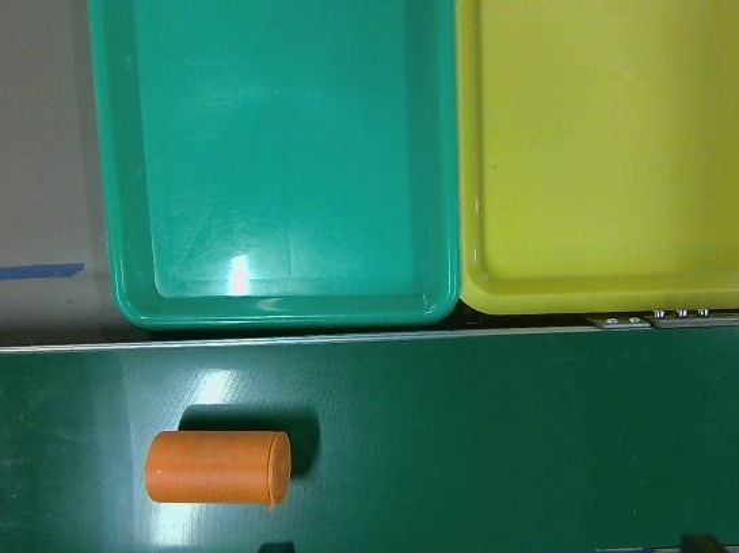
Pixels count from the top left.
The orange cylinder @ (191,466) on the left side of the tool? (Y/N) Y
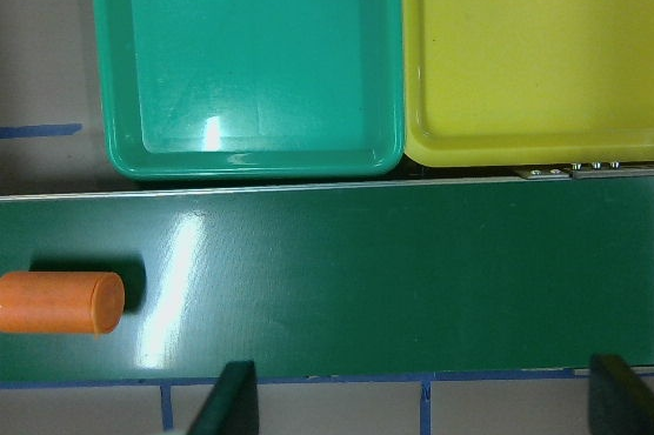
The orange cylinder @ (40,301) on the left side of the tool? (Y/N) Y
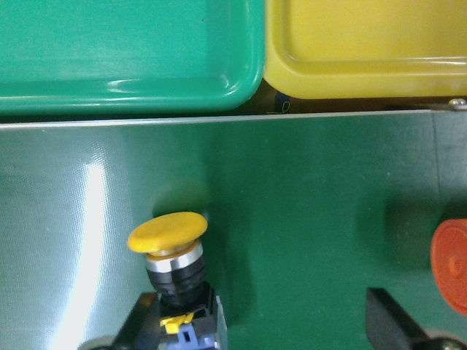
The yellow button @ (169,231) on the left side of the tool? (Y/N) Y
